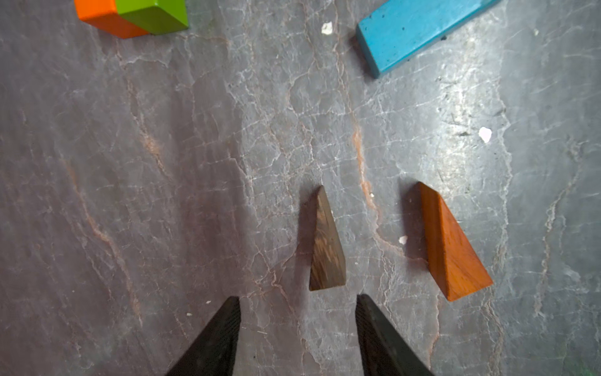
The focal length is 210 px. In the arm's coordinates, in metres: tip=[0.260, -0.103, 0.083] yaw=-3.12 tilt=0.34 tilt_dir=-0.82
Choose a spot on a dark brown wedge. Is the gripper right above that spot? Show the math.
Dark brown wedge: pixel (325, 248)
Going straight down, the gripper lands at: (313, 254)
Gap right in the picture ≈ 0.007 m
Gap up in the picture ≈ 0.005 m
Picture right, in the arm's axes = (cos(yaw), sin(yaw)) = (cos(-3.12), sin(-3.12)) = (-1.000, -0.022)
Picture up, in the arm's axes = (-sin(yaw), cos(yaw)) = (0.022, -1.000)
Move = gap right · picture right + gap up · picture up = 0.007 · (-1.000, -0.022) + 0.005 · (0.022, -1.000) = (-0.007, -0.005) m
Target = tip + move = (0.260, -0.103) + (-0.007, -0.005) = (0.253, -0.108) m
Length of the move = √((-0.007)² + (-0.005)²) = 0.009 m
Lined up (within 0.02 m)? 0.009 < 0.02, so yes
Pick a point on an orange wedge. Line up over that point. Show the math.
Orange wedge: pixel (451, 251)
Going straight down, the gripper lands at: (313, 254)
Gap right in the picture ≈ 0.078 m
Gap up in the picture ≈ 0.010 m
Picture right, in the arm's axes = (cos(yaw), sin(yaw)) = (cos(-3.12), sin(-3.12)) = (-1.000, -0.022)
Picture up, in the arm's axes = (-sin(yaw), cos(yaw)) = (0.022, -1.000)
Move = gap right · picture right + gap up · picture up = 0.078 · (-1.000, -0.022) + 0.010 · (0.022, -1.000) = (-0.078, -0.012) m
Target = tip + move = (0.260, -0.103) + (-0.078, -0.012) = (0.182, -0.115) m
Length of the move = √((-0.078)² + (-0.012)²) = 0.079 m
Lined up already (within 0.02 m)? 0.079 ≥ 0.02, so no
